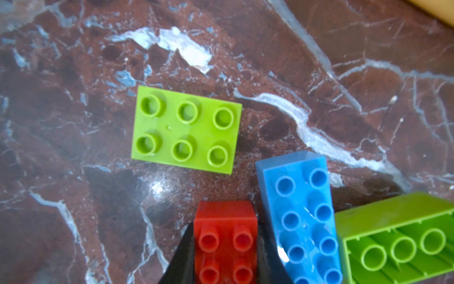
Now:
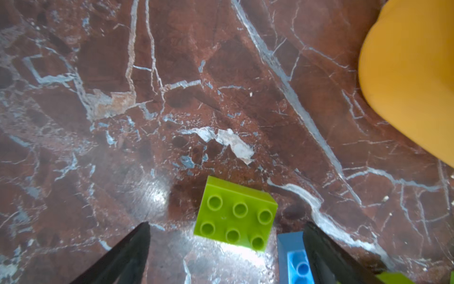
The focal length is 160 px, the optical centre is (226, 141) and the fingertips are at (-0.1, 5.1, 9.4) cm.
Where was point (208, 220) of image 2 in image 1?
[145, 132]
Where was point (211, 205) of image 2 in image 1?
[145, 110]
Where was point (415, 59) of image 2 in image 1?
out of view
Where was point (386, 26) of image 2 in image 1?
out of view
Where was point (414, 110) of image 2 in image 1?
out of view
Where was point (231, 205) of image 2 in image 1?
[173, 107]
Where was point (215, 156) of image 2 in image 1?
[161, 67]
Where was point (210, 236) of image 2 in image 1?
[151, 155]
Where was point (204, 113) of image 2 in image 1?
[138, 9]
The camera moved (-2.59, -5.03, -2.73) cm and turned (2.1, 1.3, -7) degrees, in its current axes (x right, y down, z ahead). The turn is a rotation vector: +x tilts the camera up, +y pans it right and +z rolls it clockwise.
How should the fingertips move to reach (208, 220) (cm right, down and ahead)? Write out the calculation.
Same point in image 1: (145, 132)
Lens distortion: small
Corrected for the turn = (145, 132) rotated by (-2.1, -1.3, 7) degrees = (142, 128)
Parallax in y = 128 - 220 = -92 px
Pixels from centre = 128 - 141 = -13 px
Depth = (focal length × move down - pixels from centre × move ahead) / parallax = (160 × (-5.03) - (-13) × (-2.73)) / (-92) = (-804.8 - 35.49) / (-92) = -840.29 / (-92) = 9.1 cm
Right of the camera ≈ -1.0 cm
Down from the camera ≈ 4.3 cm
From the fingertips = (right, down, depth) - fingertips = (-1.0, 4.3, 9.1) - (-0.1, 5.1, 9.4) = (-0.9, -0.8, -0.3) cm
Is that point where the fingertips would close? yes
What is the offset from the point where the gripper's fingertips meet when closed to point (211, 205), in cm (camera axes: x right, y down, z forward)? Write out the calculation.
Same point in image 1: (145, 110)
Lens distortion: small
Corrected for the turn = (145, 110) rotated by (-2.1, -1.3, 7) degrees = (145, 106)
Parallax in y = 106 - 205 = -99 px
Pixels from centre = 106 - 141 = -35 px
Depth = (focal length × move down - pixels from centre × move ahead) / parallax = (160 × (-5.03) - (-35) × (-2.73)) / (-99) = (-804.8 - 95.55) / (-99) = -900.35 / (-99) = 9.1 cm
Right of the camera ≈ -0.8 cm
Down from the camera ≈ 3.4 cm
From the fingertips = (right, down, depth) - fingertips = (-0.8, 3.4, 9.1) - (-0.1, 5.1, 9.4) = (-0.7, -1.7, -0.3) cm
Is that point where the fingertips would close? maybe
